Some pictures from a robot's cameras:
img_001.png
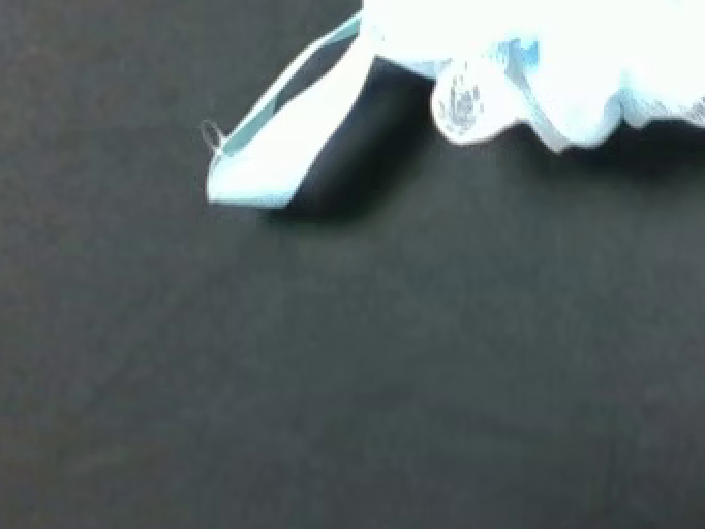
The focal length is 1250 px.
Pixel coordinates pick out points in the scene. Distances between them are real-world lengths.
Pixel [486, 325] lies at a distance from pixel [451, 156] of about 5.0 centimetres.
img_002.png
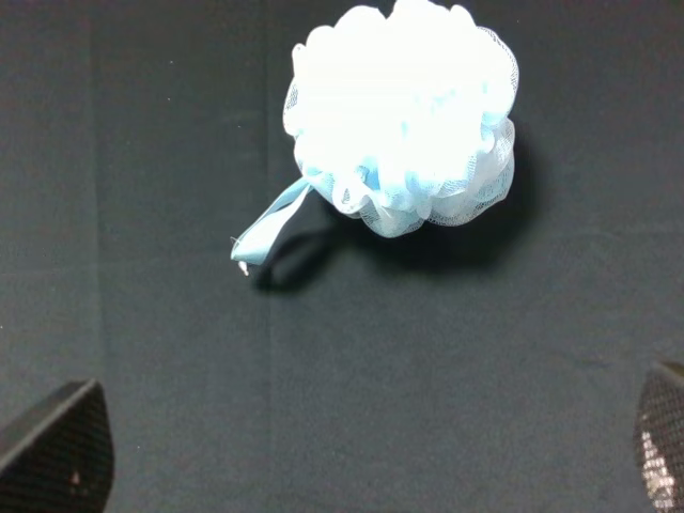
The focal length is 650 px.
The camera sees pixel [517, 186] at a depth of 42.2 centimetres.
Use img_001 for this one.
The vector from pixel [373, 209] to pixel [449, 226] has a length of 2.2 centimetres.
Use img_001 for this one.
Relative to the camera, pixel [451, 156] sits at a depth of 35.9 centimetres.
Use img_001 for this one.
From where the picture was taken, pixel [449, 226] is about 35.8 centimetres away.
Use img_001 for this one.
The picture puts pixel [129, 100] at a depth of 36.6 centimetres.
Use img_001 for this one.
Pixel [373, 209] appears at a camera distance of 36.0 centimetres.
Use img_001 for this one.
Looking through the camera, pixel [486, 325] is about 35.7 centimetres away.
